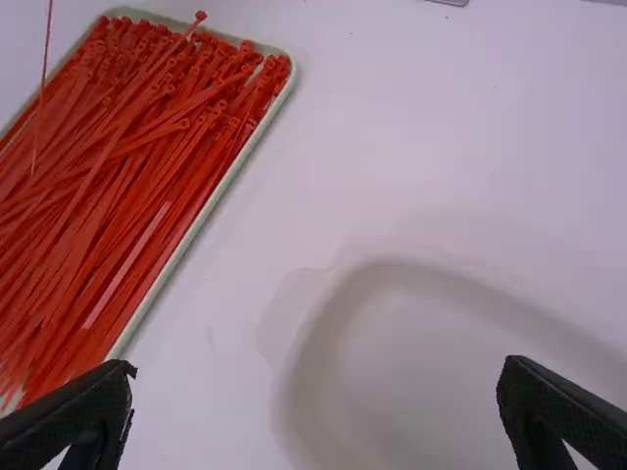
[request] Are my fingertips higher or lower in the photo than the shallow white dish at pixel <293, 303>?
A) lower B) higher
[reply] A
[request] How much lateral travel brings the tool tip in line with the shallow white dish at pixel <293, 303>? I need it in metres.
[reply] 0.014 metres to the left
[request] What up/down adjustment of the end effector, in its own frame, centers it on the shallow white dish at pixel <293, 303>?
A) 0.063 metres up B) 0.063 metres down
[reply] B
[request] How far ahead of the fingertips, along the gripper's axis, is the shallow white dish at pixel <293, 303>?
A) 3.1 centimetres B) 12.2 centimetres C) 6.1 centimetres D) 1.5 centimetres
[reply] B
